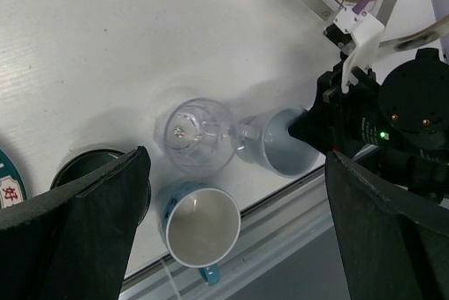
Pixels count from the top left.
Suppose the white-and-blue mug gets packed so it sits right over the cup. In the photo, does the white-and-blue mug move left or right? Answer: right
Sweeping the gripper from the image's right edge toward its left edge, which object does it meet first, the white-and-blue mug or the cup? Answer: the cup
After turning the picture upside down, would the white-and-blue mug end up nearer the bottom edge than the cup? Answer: no
